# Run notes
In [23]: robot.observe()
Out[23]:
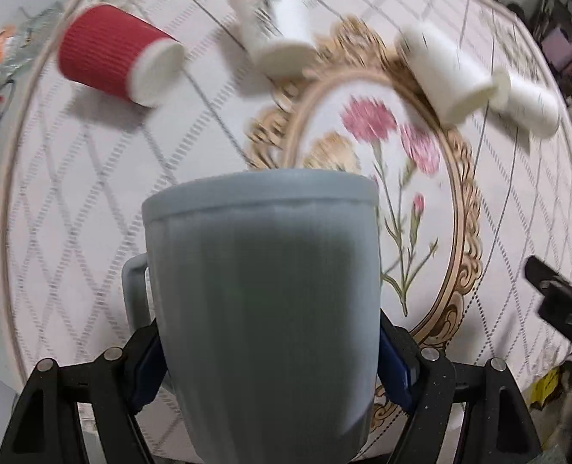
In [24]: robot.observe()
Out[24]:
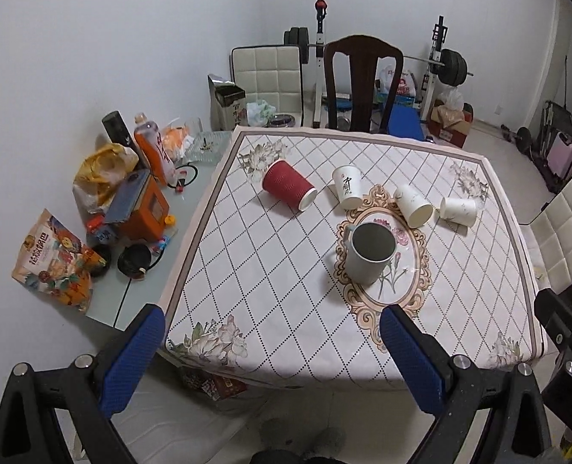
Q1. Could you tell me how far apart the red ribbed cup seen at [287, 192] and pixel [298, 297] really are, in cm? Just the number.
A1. 22.9

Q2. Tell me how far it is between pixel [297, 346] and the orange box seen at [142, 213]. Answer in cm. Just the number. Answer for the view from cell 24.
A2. 41.2

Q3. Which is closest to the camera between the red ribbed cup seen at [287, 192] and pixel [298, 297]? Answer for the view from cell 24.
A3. pixel [298, 297]

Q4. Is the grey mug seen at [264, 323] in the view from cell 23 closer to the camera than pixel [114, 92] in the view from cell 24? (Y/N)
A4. Y.

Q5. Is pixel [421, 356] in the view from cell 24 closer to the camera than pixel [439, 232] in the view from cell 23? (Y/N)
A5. Y.

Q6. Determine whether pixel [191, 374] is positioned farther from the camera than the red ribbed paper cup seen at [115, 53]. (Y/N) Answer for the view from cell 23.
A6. N.

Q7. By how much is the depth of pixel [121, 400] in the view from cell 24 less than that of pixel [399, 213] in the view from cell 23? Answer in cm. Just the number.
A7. 13.3

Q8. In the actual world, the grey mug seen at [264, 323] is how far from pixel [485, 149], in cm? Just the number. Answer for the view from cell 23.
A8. 28.0

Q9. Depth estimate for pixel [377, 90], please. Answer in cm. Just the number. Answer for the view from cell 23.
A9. 20.1

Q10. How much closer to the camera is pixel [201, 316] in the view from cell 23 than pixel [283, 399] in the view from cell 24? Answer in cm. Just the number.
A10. 88.0

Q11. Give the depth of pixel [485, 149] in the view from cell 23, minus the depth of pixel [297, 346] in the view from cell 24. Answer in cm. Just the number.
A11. -22.5

